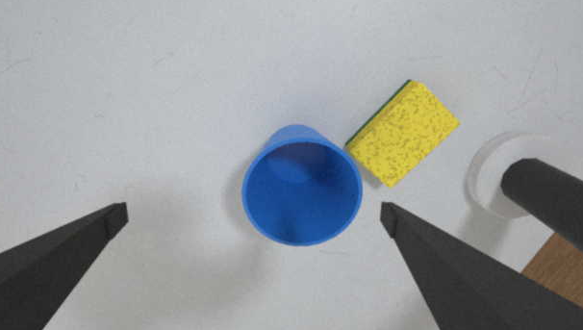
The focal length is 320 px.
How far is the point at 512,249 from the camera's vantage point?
1.213 ft

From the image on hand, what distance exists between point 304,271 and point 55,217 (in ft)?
0.882

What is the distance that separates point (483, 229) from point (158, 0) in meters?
0.397

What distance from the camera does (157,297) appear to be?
0.376 metres

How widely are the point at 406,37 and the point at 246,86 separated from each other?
0.490 feet

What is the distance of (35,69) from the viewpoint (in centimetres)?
27.3

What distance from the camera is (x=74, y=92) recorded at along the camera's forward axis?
283 mm

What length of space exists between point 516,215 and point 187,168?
0.334 metres

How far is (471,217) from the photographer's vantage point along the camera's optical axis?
351 millimetres

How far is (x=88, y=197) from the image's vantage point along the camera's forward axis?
0.324 meters

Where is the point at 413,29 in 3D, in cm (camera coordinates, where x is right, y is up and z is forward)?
(10.7, 12.1, 27.3)

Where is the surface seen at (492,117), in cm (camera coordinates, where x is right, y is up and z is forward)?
(19.4, 4.7, 30.8)

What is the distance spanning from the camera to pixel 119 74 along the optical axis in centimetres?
27.8

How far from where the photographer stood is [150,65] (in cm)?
27.6

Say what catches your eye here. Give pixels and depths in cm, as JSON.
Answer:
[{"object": "cup", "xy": [301, 188], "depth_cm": 31.4}, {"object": "sponge", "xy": [401, 133], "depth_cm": 28.2}]
